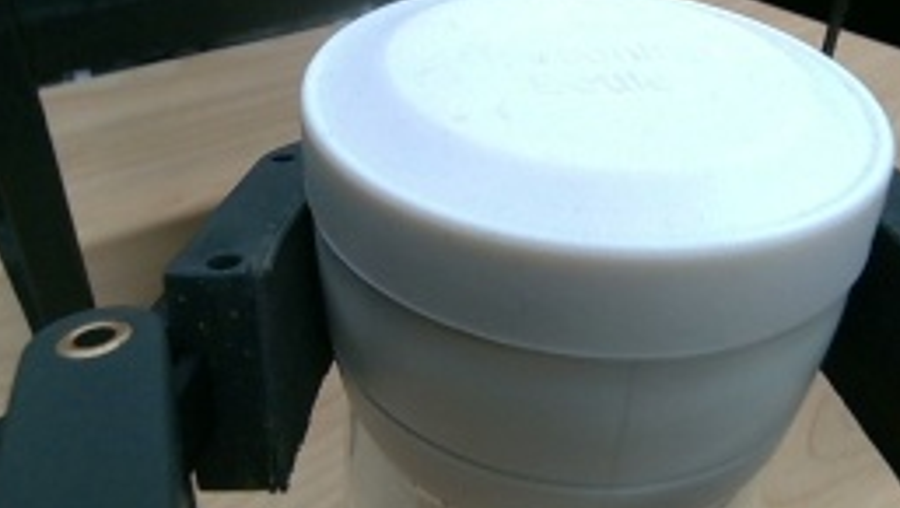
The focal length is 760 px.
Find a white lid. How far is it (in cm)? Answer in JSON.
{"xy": [604, 162], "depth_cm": 6.6}
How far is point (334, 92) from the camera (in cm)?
7.6
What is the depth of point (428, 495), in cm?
7.6
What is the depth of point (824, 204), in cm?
6.4
